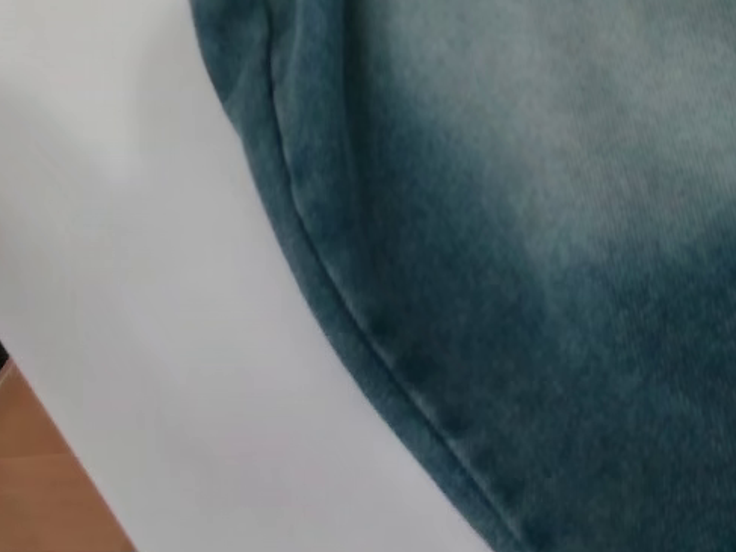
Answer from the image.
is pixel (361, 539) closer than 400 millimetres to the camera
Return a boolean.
true
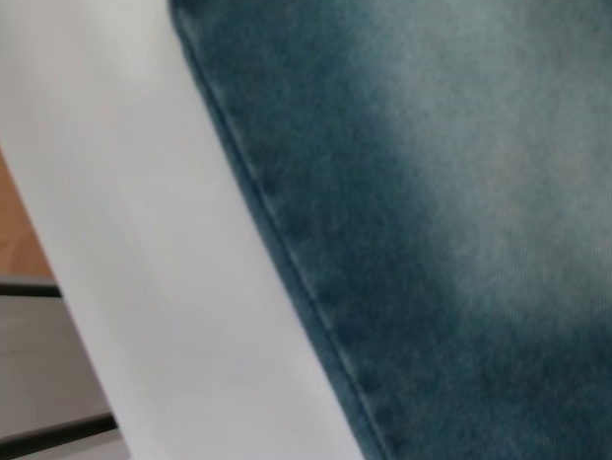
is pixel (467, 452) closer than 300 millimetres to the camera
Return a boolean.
true
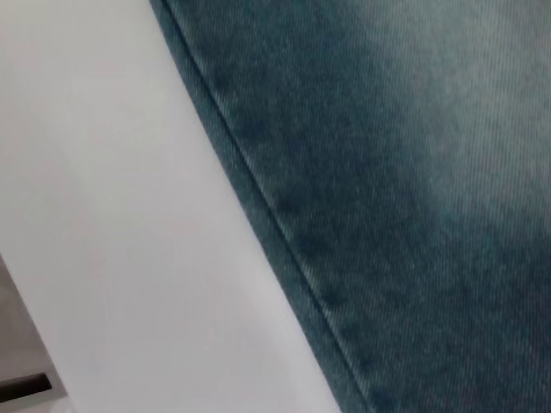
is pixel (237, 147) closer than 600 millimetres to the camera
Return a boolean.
true
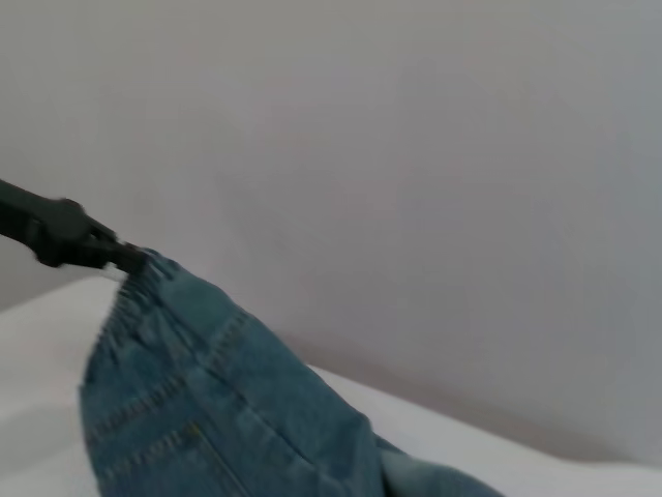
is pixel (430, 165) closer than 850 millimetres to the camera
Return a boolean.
true
